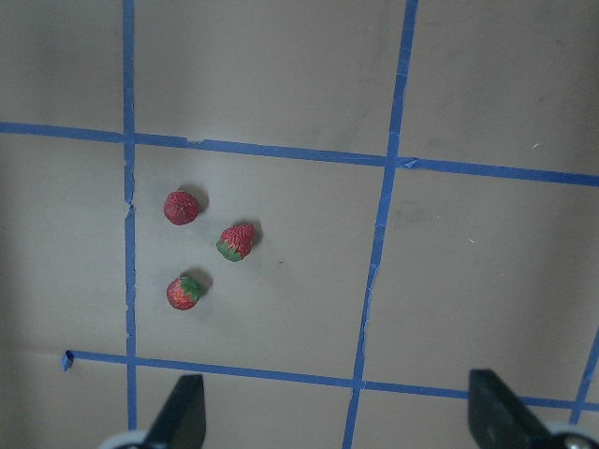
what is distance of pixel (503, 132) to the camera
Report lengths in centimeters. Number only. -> 38.6
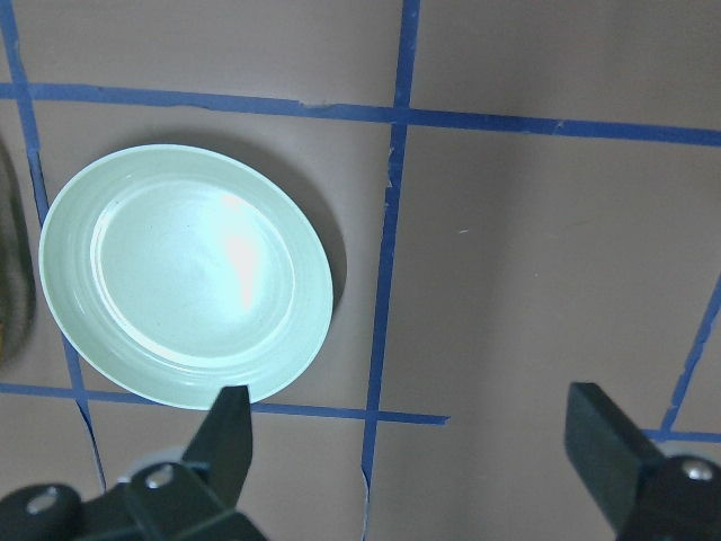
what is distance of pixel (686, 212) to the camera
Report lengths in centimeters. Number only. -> 34.9
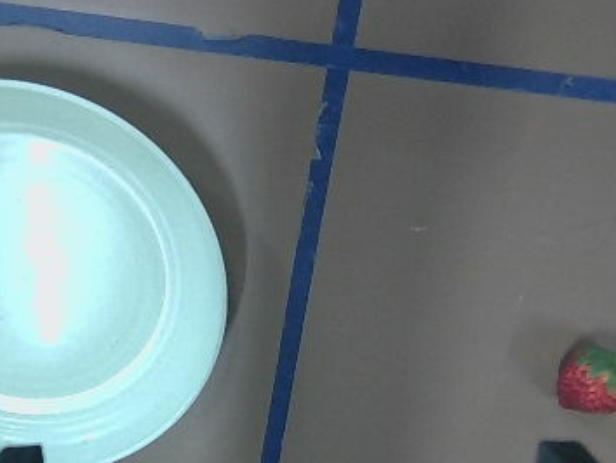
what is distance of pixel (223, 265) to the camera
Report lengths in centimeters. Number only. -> 36.7
